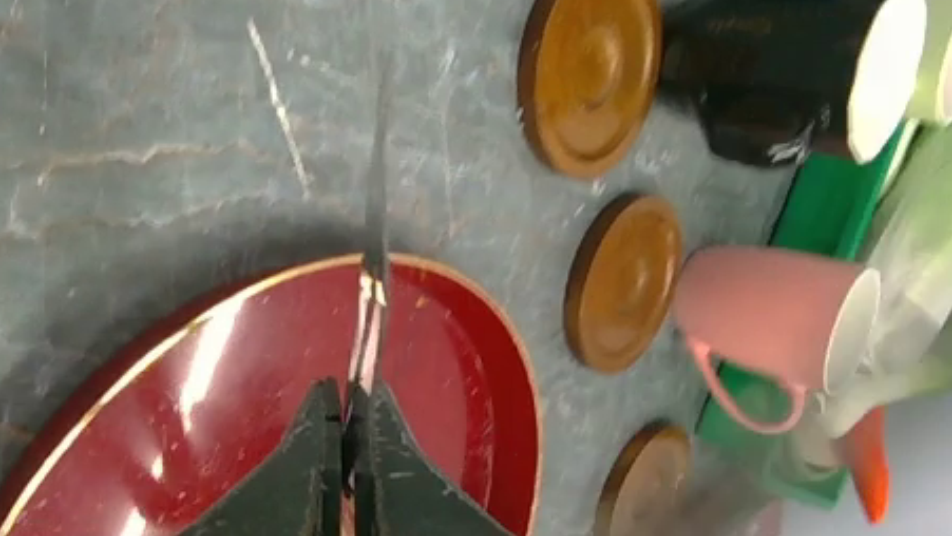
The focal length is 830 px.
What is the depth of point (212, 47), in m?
0.270
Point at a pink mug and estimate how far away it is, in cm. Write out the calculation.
Position in the image: (782, 313)
Endpoints: (676, 322), (860, 358)
Size in the image = √((860 − 676)² + (358 − 322)²) = 187 px
True size ≈ 11.4 cm
Distance from the camera = focal length × true size / size in the image = 830 × 11.4 / 187 = 50.6 cm
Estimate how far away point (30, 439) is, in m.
0.262
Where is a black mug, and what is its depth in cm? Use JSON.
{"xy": [796, 70], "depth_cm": 38.2}
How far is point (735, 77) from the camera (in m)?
0.407
